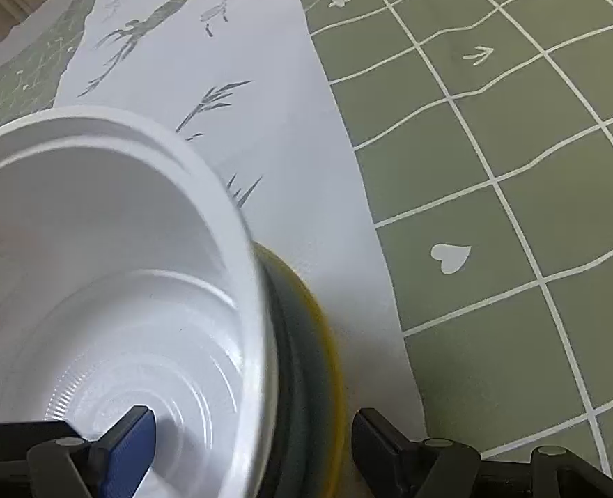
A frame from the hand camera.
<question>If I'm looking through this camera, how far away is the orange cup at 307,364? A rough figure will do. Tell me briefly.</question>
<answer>No orange cup in view, so I can't say.</answer>
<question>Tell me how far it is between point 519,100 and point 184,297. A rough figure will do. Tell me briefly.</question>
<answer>Going straight from point 519,100 to point 184,297 covers 0.15 m.</answer>
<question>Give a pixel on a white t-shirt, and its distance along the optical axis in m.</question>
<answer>This image doesn't seem to have a white t-shirt in it.</answer>
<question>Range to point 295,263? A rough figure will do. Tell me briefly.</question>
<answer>The camera sees point 295,263 at a depth of 0.21 m.</answer>
